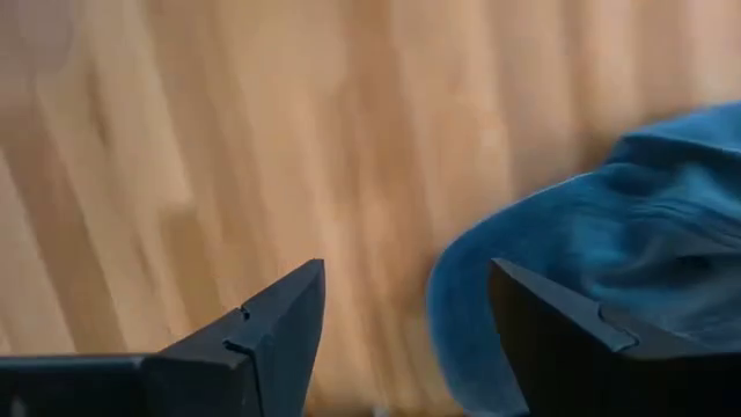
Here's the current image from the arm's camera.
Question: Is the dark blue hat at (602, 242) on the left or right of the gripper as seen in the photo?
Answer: For the dark blue hat at (602, 242), it's right.

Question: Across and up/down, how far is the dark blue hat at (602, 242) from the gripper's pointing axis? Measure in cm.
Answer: You'd move 11.2 cm right and 3.2 cm down.

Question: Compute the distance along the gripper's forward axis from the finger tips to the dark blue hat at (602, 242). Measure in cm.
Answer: Close to 8.7 cm.

